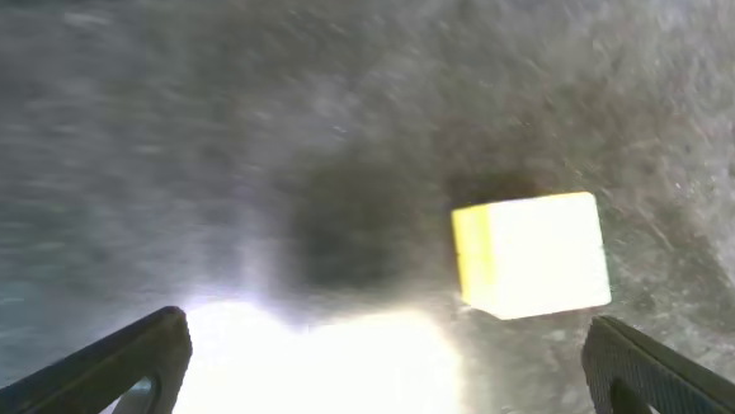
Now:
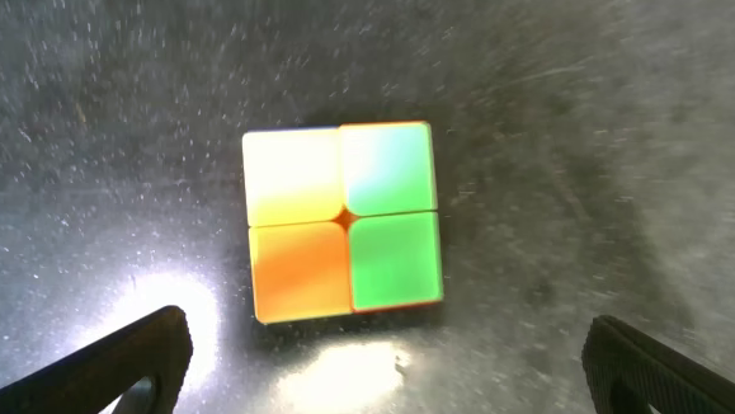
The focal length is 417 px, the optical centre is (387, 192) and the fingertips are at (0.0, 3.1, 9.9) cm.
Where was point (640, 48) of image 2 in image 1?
[701, 124]
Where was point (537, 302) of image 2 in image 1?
[643, 311]
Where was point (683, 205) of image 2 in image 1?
out of view
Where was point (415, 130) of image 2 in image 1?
[586, 197]
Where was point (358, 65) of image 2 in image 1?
[510, 146]
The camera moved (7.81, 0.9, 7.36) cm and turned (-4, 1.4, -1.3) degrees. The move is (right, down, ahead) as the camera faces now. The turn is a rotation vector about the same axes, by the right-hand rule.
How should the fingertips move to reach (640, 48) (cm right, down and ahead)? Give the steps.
In image 1: (701, 124)
Lens distortion: small
Without the rotation = (701, 124) rotated by (4, -1.4, 1.3) degrees = (691, 102)
Disparity in y = 102 - 48 = 54 px
Pixels from centre = 102 - 192 = -90 px
Depth = (focal length * move down - pixels from centre * move ahead) / disparity = (417 * 0.9 - (-90) * 7.36) / 54 = (375.3 - (-662.4)) / 54 = 1037.7 / 54 = 19.2 cm
Right of the camera = (x - centre x) * depth / focal length = (640 - 387) * 19.2 / 417 = 11.6 cm
Down from the camera = (y - centre y) * depth / focal length = (48 - 192) * 19.2 / 417 = -6.6 cm
Offset = (right, down, depth) - fingertips = (11.6, -6.6, 19.2) - (0.0, 3.1, 9.9) = (11.6, -9.7, 9.3) cm
Between the fingers? no
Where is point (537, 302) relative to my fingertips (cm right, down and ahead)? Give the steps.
In image 1: (643, 311)
Lens distortion: small
Without the rotation = (643, 311) rotated by (4, -1.4, 1.3) degrees = (623, 284)
Disparity in x = 623 - 537 = 86 px
Pixels from centre = 623 - 387 = 236 px
Depth = (focal length * move right - pixels from centre * move ahead) / disparity = (417 * 7.81 - 236 * 7.36) / 86 = (3256.77 - 1736.96) / 86 = 1519.81 / 86 = 17.7 cm
Right of the camera = (x - centre x) * depth / focal length = (537 - 387) * 17.7 / 417 = 6.4 cm
Down from the camera = (y - centre y) * depth / focal length = (302 - 192) * 17.7 / 417 = 4.7 cm
Offset = (right, down, depth) - fingertips = (6.4, 4.7, 17.7) - (0.0, 3.1, 9.9) = (6.4, 1.6, 7.8) cm
Between the fingers? no
